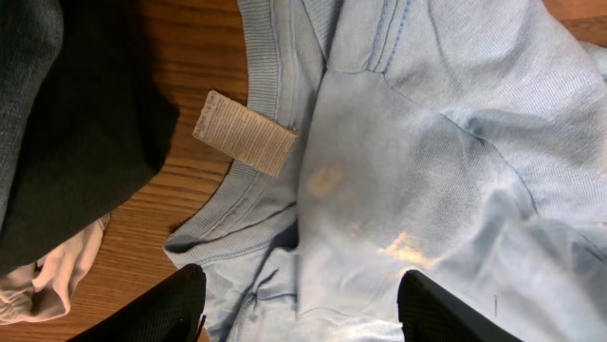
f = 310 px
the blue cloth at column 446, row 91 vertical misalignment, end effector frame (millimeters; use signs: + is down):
-43
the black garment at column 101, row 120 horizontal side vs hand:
left
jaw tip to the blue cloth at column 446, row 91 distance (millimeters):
108
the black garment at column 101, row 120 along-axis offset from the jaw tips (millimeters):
49
